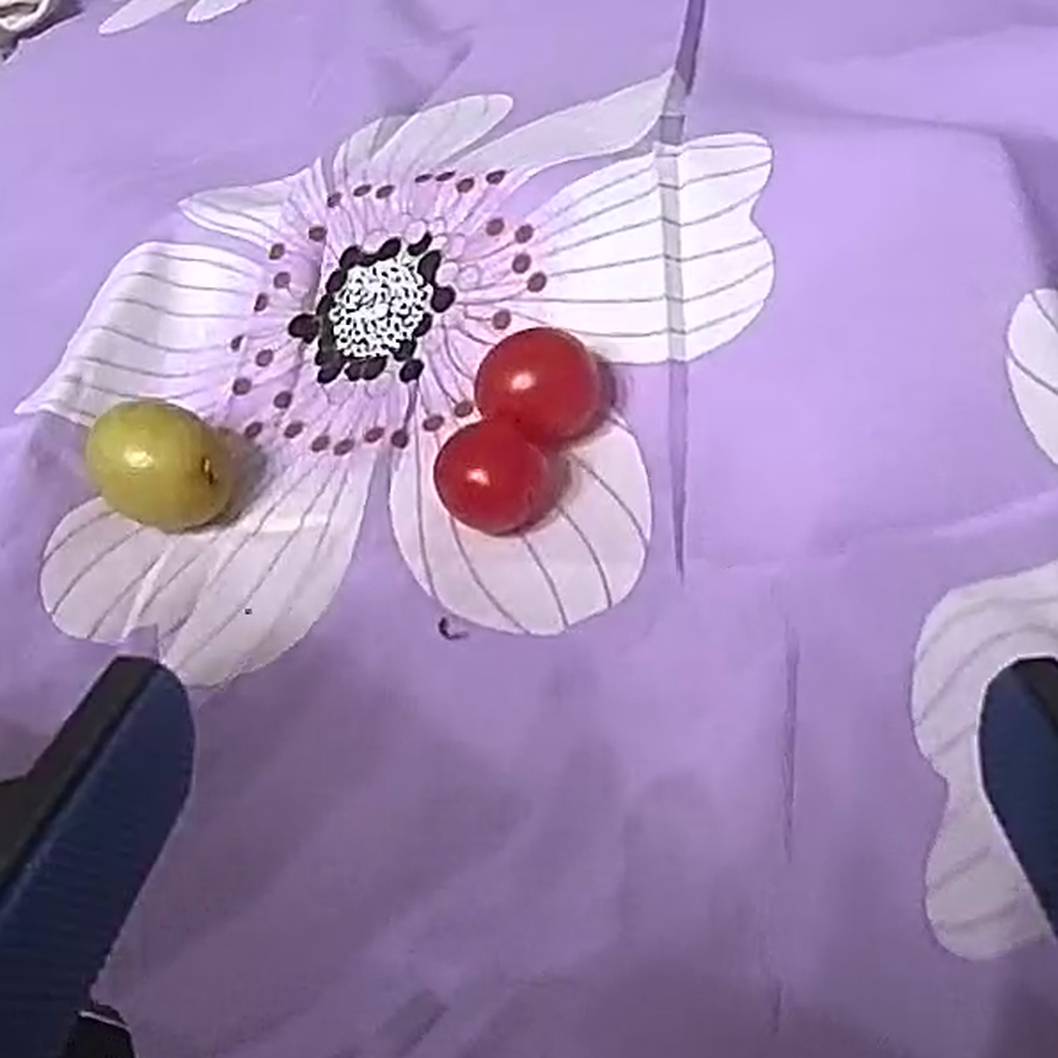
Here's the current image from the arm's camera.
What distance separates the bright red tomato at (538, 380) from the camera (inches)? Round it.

11 inches from the camera.

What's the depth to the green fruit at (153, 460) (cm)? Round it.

28 centimetres from the camera.

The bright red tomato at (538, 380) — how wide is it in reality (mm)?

Around 33 millimetres, I'd say.

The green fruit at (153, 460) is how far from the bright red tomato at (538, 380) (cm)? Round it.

About 11 centimetres.

